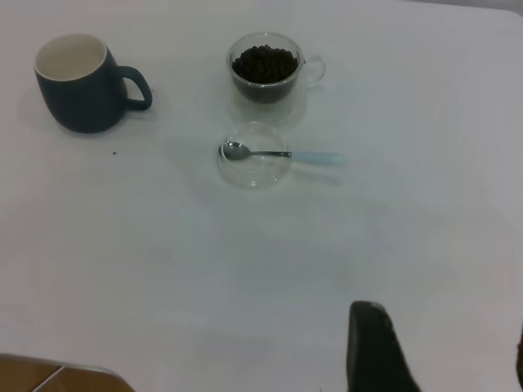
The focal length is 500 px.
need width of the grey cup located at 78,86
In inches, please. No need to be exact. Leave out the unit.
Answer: 4
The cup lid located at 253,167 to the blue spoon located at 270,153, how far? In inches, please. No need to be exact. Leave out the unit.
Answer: 1
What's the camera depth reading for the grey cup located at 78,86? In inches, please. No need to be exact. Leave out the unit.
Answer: 21
